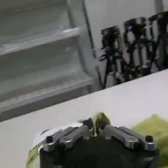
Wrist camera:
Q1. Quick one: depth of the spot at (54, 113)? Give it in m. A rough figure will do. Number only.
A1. 0.56

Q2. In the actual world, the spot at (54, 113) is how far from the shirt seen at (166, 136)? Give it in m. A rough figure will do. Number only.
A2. 0.38

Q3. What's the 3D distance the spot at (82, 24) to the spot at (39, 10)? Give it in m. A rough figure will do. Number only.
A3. 0.53

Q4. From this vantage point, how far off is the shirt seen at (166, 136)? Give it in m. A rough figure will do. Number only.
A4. 0.29

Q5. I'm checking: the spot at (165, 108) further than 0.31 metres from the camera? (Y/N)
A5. Y

